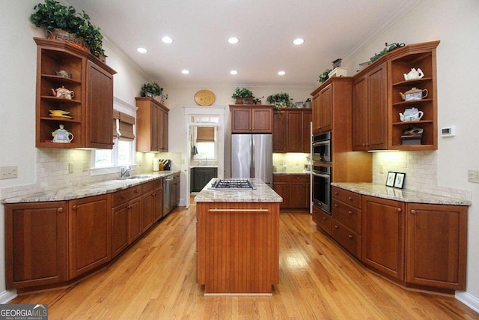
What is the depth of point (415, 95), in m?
2.444
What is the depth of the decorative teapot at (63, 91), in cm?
238.7
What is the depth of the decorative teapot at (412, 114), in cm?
248.6
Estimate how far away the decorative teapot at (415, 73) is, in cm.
243.6
